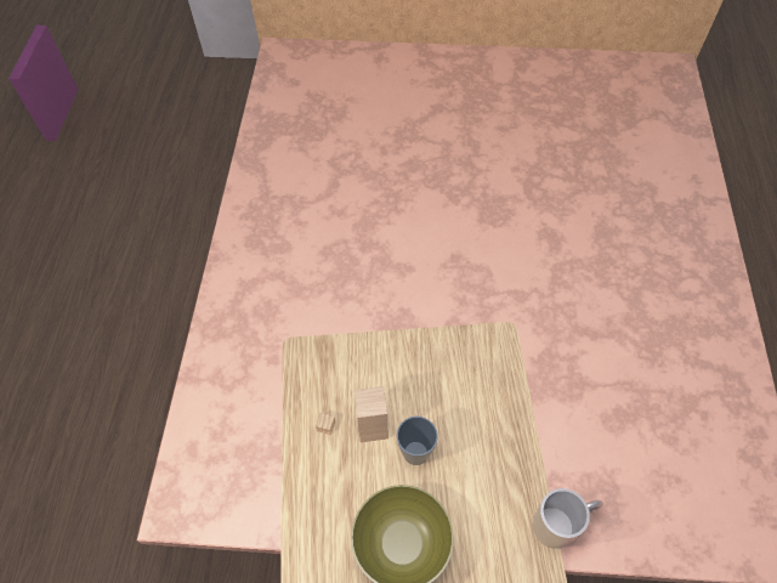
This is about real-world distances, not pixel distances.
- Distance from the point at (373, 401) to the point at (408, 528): 21.2 centimetres
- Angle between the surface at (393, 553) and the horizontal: 0°
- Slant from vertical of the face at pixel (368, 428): 0°
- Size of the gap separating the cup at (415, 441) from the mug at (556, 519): 18.1 centimetres
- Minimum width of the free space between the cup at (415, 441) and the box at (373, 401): 2.0 centimetres
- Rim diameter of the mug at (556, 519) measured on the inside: 6.4 centimetres
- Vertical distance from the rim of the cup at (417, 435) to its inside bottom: 8.4 centimetres
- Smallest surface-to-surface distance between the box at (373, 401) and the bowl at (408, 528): 9.6 centimetres
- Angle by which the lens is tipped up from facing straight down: 32°
